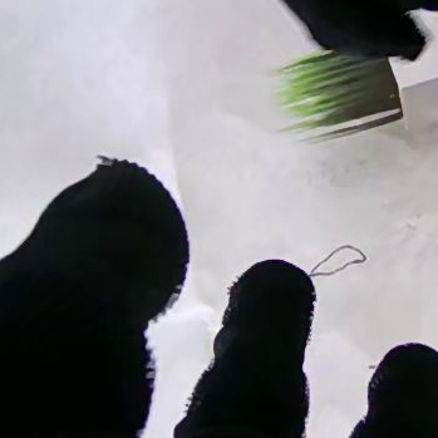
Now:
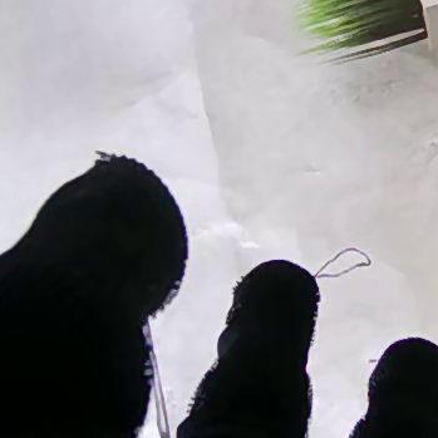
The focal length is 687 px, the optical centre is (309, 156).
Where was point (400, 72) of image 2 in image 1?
[376, 152]
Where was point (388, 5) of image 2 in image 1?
[364, 85]
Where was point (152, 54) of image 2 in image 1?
[127, 129]
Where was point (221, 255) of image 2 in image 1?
[192, 337]
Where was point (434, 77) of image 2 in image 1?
[410, 157]
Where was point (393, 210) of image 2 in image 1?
[369, 291]
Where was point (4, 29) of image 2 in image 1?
out of view
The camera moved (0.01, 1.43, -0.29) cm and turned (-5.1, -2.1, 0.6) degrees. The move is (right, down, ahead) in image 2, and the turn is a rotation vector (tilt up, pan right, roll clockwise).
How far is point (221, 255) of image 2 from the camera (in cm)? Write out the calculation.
Match in image 1: (192, 337)
Lens distortion: small
Without the rotation = (192, 337) rotated by (5.1, 2.1, -0.6) degrees = (221, 273)
Parallax in y = 273 - 255 = 18 px
Pixels from centre = 273 - 156 = 117 px
Depth = (focal length * move down - pixels from centre * move ahead) / parallax = (687 * 1.43 - 117 * (-0.29)) / 18 = (982.41 - (-33.93)) / 18 = 1016.34 / 18 = 56.5 cm
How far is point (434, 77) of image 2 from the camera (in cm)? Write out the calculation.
Match in image 1: (410, 157)
Lens distortion: small
Without the rotation = (410, 157) rotated by (5.1, 2.1, -0.6) degrees = (436, 94)
Parallax in y = 94 - 77 = 17 px
Pixels from centre = 94 - 156 = -62 px
Depth = (focal length * move down - pixels from centre * move ahead) / parallax = (687 * 1.43 - (-62) * (-0.29)) / 17 = (982.41 - 17.98) / 17 = 964.43 / 17 = 56.7 cm
